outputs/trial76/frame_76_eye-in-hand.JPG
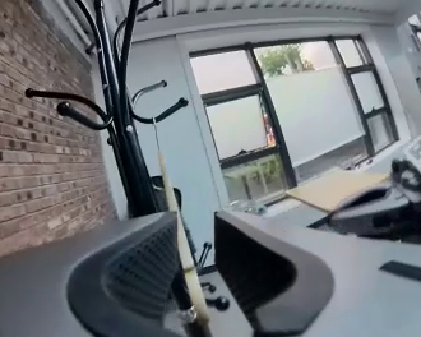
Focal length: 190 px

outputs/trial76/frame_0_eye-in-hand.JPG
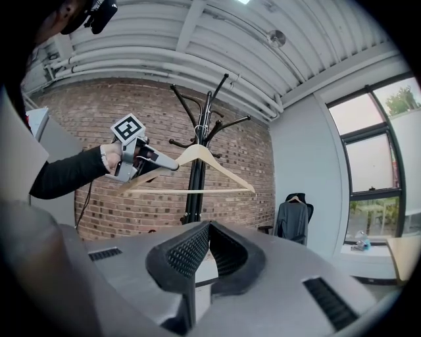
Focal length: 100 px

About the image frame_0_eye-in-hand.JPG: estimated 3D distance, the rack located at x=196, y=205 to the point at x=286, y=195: 1.73 meters.
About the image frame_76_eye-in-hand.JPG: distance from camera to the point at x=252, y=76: 2.41 meters.
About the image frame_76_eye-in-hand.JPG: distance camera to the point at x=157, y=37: 1.86 meters.
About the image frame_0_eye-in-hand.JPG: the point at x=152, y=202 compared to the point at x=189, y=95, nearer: The point at x=152, y=202.
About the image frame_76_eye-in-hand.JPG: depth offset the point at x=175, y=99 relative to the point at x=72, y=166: 0.79 meters.
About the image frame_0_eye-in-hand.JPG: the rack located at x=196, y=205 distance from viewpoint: 0.31 meters.
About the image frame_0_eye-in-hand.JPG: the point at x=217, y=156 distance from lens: 0.49 meters.
